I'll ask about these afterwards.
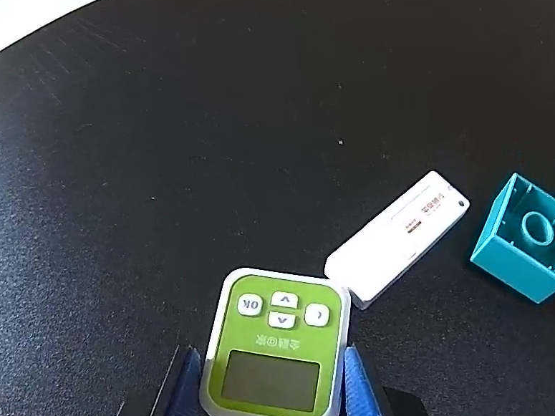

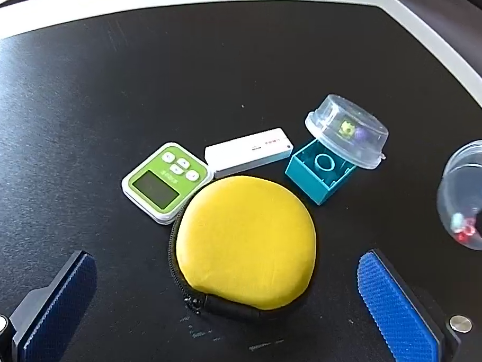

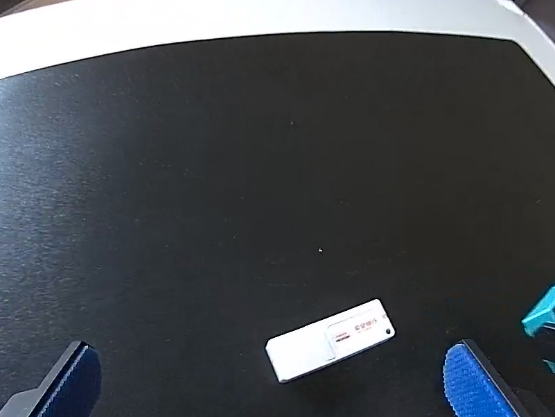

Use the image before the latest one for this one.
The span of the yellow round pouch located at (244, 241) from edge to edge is 6.9 cm.
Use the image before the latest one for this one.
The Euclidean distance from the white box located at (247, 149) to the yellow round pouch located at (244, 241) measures 7.5 cm.
